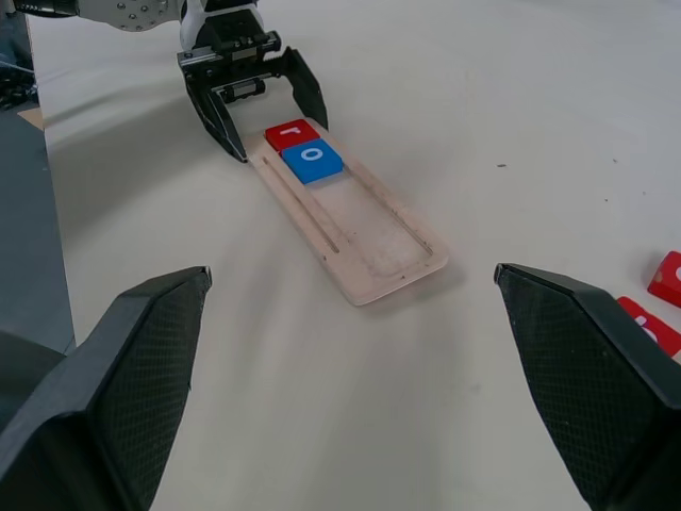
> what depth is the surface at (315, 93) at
31.3 cm
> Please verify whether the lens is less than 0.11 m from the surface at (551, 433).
yes
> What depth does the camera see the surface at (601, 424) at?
6.6 cm
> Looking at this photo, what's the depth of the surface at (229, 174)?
28.8 cm
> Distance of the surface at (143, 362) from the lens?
6.6 cm
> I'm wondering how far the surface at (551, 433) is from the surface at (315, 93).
28.6 cm
